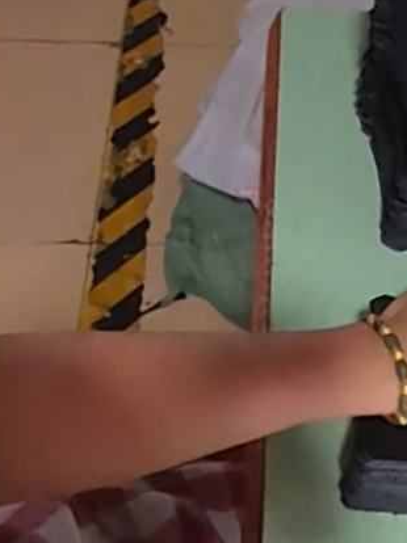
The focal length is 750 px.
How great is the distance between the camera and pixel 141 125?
4.940 ft

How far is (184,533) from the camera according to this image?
0.50 m

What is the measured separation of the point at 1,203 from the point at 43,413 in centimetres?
108.3

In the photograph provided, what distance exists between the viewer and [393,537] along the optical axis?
0.44m

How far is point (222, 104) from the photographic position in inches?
45.03

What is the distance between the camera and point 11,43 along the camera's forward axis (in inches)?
62.93

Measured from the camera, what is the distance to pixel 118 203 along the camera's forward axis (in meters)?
1.42

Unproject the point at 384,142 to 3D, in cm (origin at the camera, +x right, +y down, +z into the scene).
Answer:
(13.5, -9.7, 54.0)

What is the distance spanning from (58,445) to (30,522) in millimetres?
129

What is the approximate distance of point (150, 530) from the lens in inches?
19.79

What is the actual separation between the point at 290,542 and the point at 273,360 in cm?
13.8

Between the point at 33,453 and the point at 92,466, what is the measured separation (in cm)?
2.8

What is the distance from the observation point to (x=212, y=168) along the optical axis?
1164 mm

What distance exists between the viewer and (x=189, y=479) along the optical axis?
21.44 inches

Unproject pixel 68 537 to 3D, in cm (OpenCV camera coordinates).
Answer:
(-7.5, 15.0, 45.9)

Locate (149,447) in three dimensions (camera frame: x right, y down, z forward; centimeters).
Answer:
(-2.4, 8.2, 36.8)

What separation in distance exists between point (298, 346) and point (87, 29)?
139.4 centimetres
